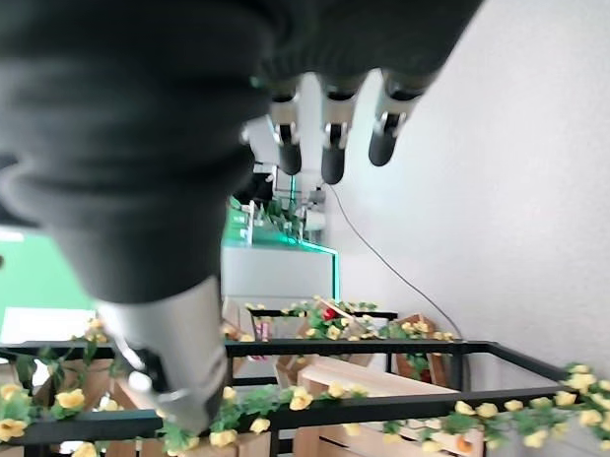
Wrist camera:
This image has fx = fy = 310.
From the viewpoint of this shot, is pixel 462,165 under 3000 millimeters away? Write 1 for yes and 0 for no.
1

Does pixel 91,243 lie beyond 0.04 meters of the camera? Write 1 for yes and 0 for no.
1

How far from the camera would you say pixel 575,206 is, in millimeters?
Looks like 827 millimeters.

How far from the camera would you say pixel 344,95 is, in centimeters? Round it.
14 centimeters, roughly.

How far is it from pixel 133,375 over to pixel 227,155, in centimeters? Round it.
Straight line: 7 centimeters.

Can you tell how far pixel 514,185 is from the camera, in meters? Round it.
Pixel 514,185 sits about 0.99 meters away.

